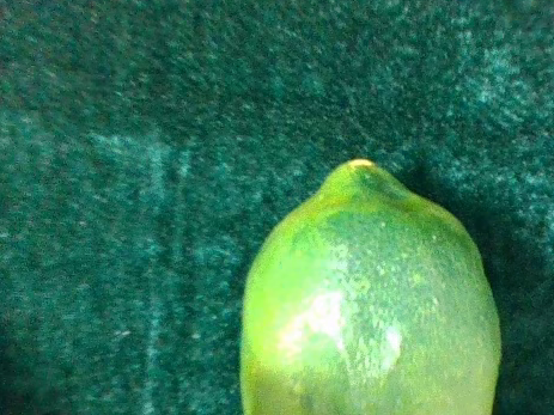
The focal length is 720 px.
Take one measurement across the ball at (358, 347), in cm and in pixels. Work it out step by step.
Real size ≈ 5.8 cm
Edges: (240, 344), (500, 352)
Size in pixels = √((500 − 240)² + (352 − 344)²) = 260 px
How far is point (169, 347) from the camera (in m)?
0.21
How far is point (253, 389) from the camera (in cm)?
16.1
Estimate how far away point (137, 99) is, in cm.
19.7
